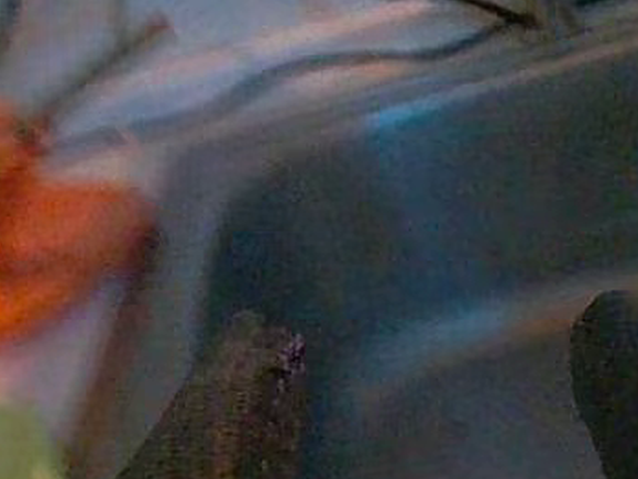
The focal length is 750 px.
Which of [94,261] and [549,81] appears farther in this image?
[549,81]

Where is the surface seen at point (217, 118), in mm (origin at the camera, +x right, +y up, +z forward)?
(-68, 81, 520)

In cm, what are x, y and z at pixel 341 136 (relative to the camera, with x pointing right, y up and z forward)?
(1.4, 6.0, 44.3)

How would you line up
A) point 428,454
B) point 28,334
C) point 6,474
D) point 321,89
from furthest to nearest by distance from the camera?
point 321,89 → point 428,454 → point 28,334 → point 6,474

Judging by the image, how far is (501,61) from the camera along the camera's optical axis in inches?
18.47

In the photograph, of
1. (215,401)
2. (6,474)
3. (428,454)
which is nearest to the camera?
(215,401)

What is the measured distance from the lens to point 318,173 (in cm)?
43.7

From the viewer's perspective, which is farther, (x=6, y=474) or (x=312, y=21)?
(x=312, y=21)

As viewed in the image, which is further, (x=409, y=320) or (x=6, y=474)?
(x=409, y=320)

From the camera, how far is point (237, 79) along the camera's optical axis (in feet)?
1.716

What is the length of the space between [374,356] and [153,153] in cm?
19.3

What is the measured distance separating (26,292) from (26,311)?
0.015 m

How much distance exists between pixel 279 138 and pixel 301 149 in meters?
0.024

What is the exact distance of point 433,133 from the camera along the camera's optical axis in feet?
1.484

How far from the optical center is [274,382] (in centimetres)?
8.5

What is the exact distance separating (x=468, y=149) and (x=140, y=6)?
233mm

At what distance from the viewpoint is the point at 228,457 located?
0.229 ft

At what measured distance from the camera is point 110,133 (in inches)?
20.48

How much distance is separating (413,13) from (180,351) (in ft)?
1.091

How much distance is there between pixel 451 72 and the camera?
0.477 metres

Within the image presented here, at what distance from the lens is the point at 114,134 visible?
520mm

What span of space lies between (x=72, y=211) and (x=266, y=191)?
10.1cm

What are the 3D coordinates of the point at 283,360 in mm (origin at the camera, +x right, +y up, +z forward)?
(-4, -15, 91)
